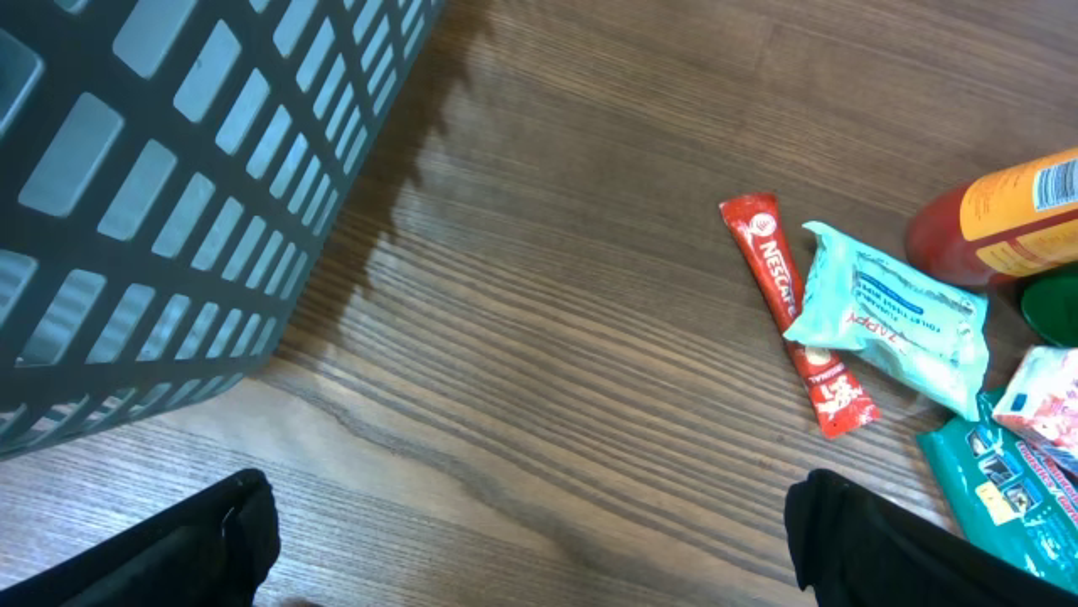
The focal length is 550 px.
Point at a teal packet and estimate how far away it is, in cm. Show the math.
Position in the image: (881, 312)
Endpoints: (808, 283), (988, 362)
Size in the image = √((988 - 808)² + (362 - 283)²) = 197 px
Real size ≈ 11.2 cm
Depth = focal length × real size / size in the image = 550 × 11.2 / 197 = 31.3 cm
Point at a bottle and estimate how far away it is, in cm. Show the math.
Position in the image: (994, 233)
Endpoints: (984, 177), (1014, 277)
Size in the image = √((1014 - 984)² + (277 - 177)²) = 104 px
Real size ≈ 5.7 cm
Depth = focal length × real size / size in the image = 550 × 5.7 / 104 = 30.1 cm
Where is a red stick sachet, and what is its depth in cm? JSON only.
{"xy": [844, 405], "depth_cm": 31.7}
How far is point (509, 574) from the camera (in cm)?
30.4
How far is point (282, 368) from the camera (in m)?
0.314
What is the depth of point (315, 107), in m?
0.228
